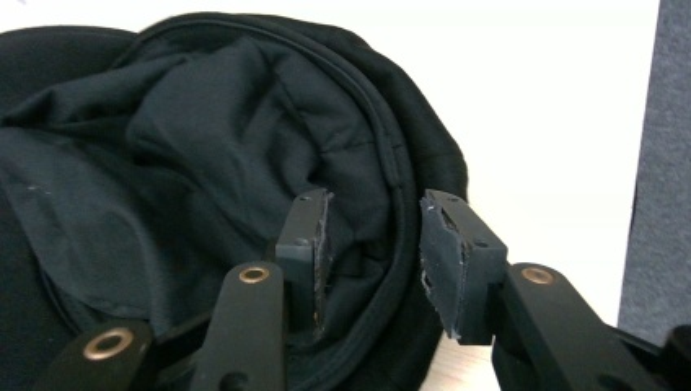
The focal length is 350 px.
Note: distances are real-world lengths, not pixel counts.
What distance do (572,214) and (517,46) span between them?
9.7cm

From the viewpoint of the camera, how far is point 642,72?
183 millimetres

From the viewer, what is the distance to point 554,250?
0.183 m

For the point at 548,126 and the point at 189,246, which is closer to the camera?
the point at 189,246

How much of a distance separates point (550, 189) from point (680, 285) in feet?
2.498

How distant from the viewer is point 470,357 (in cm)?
18.3

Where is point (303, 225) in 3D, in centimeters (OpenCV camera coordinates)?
(-0.9, 0.7, 8.3)

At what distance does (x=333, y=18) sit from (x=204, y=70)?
0.095 m

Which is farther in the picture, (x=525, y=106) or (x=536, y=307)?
(x=525, y=106)

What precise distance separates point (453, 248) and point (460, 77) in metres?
0.152

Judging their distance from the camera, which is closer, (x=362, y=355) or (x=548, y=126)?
(x=362, y=355)

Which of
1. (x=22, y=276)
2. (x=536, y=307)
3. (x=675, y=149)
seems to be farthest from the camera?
(x=675, y=149)

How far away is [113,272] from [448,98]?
0.189 m

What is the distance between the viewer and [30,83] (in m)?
0.174

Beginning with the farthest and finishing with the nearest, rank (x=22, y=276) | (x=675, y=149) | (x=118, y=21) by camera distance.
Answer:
(x=675, y=149)
(x=118, y=21)
(x=22, y=276)

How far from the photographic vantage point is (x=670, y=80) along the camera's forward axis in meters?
0.747

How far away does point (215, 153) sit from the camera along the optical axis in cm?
14.6

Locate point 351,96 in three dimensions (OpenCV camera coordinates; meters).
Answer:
(0.003, -0.044, 0.157)

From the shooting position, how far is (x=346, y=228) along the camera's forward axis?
0.140 m

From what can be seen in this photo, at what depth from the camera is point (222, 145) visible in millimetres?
143

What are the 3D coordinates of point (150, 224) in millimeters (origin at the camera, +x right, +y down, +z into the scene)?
(-76, 11, 139)

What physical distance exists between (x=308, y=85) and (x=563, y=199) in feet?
0.472

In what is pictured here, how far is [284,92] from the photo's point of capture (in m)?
0.163
